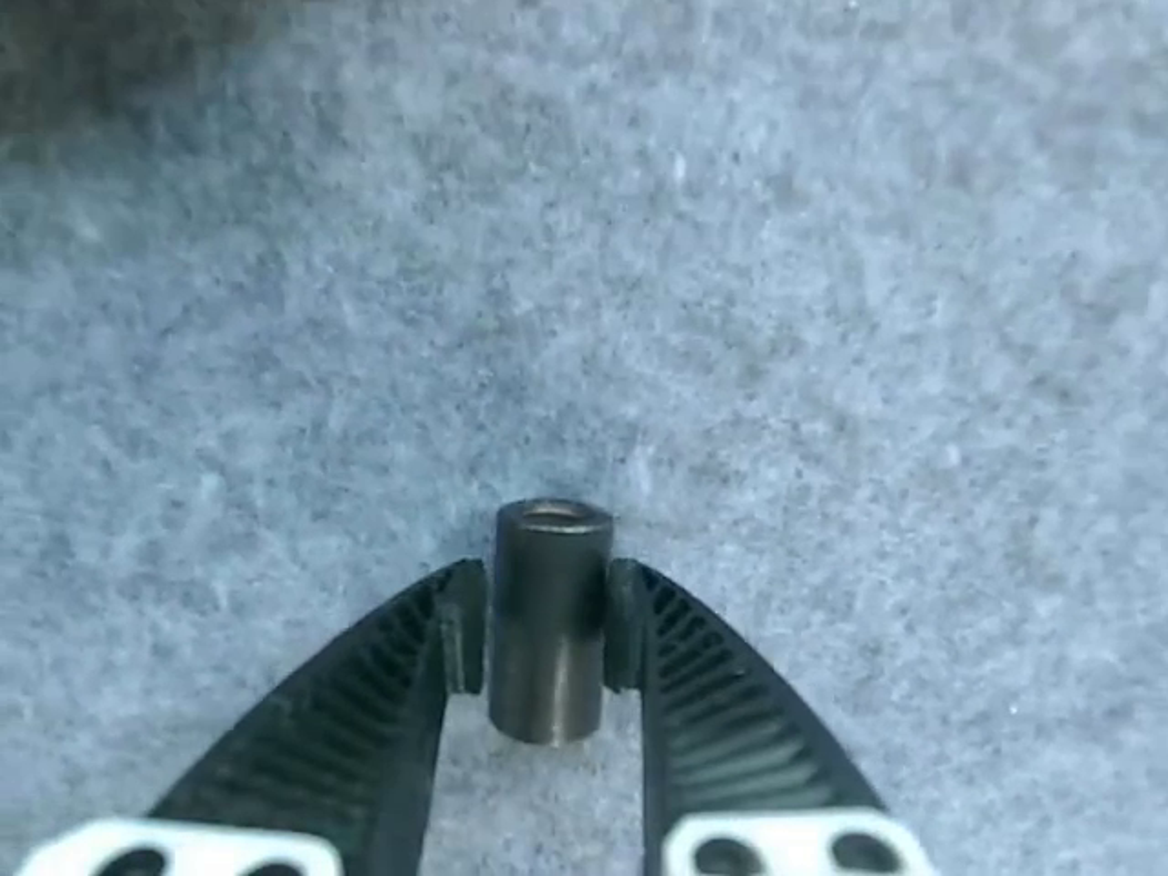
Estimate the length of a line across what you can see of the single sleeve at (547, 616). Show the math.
Physical span ≈ 3.6 cm
Edges: (539, 744), (556, 498)
Span in pixels = √((556 - 539)² + (744 - 498)²) = 247 px
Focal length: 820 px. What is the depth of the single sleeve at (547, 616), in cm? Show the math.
Depth = focal length × physical span / span in pixels = 820 × 3.6 / 247 = 12.0 cm
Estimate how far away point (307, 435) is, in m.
0.131
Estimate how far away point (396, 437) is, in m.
0.131
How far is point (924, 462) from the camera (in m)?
0.131
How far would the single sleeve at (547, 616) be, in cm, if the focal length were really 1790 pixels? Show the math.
Depth = focal length × physical span / span in pixels = 1790 × 3.6 / 247 = 26.1 cm
